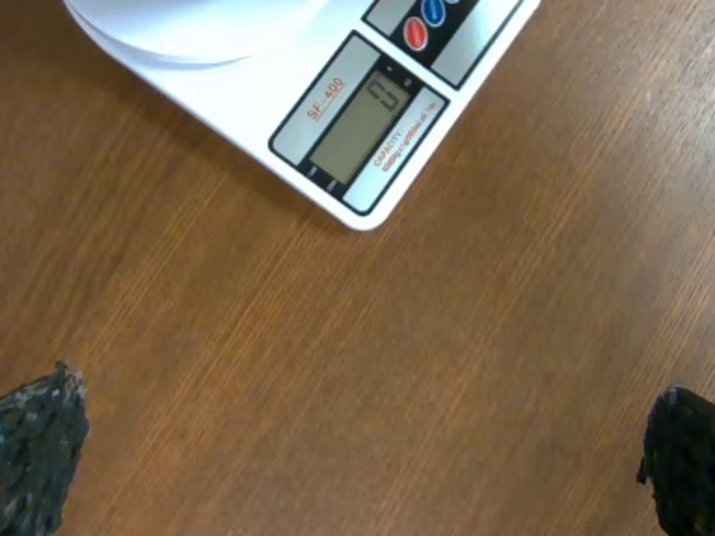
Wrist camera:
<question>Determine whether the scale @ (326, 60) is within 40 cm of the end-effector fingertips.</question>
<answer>Yes.</answer>
